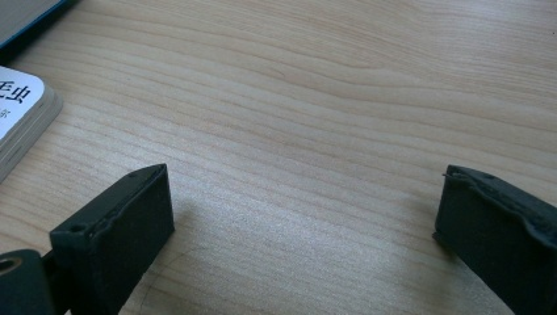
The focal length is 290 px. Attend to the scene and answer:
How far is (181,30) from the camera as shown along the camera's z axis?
0.14 meters

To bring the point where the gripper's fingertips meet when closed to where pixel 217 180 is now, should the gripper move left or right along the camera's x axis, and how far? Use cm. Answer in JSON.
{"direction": "left", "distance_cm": 3.1}

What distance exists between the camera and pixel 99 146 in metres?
0.11

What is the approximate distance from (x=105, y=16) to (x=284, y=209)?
0.14 meters

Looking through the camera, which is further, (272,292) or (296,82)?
(296,82)

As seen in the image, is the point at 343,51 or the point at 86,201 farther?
the point at 343,51

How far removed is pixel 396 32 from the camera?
14.1cm

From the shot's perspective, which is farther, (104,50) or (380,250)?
(104,50)

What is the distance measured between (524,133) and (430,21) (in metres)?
0.07

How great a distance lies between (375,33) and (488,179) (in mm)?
95

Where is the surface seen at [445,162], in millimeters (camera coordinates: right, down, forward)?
(65, 1, 109)

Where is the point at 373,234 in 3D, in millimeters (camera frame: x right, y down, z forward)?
(33, 26, 97)

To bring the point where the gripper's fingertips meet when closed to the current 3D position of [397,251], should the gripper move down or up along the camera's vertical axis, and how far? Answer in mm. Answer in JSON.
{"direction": "down", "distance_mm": 23}

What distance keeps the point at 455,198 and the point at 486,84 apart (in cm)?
7.9

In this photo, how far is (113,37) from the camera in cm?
14.0

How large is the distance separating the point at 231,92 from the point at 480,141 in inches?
4.08

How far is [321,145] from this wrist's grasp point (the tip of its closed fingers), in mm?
16

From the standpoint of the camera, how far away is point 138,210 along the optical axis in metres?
0.07

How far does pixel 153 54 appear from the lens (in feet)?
0.44

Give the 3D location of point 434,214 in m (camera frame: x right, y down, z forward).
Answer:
(0.055, 0.020, 0.100)

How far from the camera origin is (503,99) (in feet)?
0.40

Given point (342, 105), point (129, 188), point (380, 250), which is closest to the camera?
point (129, 188)

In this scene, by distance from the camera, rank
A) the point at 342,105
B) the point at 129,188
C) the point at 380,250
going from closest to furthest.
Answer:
the point at 129,188 → the point at 380,250 → the point at 342,105

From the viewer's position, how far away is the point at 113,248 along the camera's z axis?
6.1 centimetres

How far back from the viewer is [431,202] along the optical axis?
10.2 cm

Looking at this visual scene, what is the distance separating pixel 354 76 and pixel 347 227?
0.07m

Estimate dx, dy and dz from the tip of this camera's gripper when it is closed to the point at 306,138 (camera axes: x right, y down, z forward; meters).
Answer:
(0.003, -0.016, 0.001)
